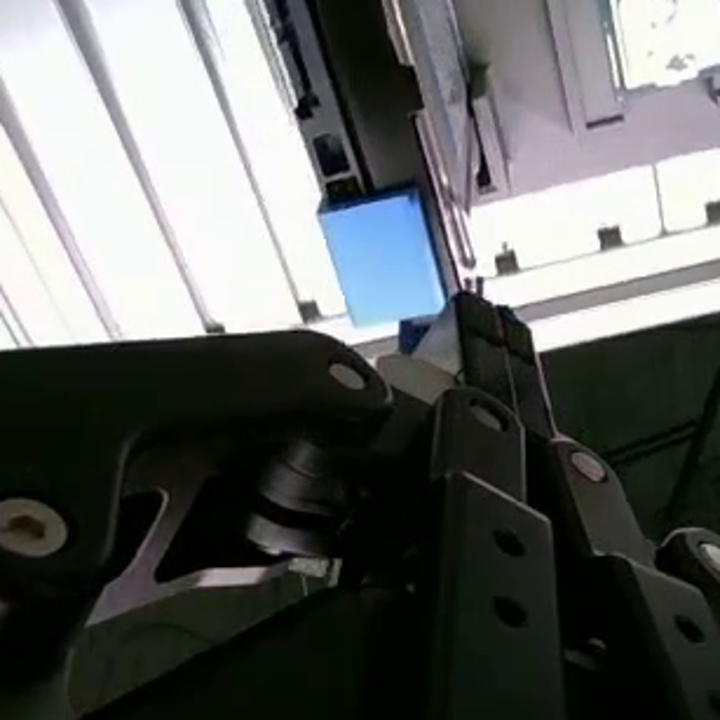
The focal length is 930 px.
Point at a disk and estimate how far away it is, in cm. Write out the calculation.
Position in the image: (378, 252)
Edge pixels: (367, 197), (400, 319)
Size in the image = √((400 - 367)² + (319 - 197)²) = 126 px
True size ≈ 2.6 cm
Distance from the camera = focal length · true size / size in the image = 930 · 2.6 / 126 = 19.2 cm
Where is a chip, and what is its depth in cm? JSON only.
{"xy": [667, 24], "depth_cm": 29.0}
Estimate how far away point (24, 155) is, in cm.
34.2
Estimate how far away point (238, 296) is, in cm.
37.0
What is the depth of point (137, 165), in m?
0.342
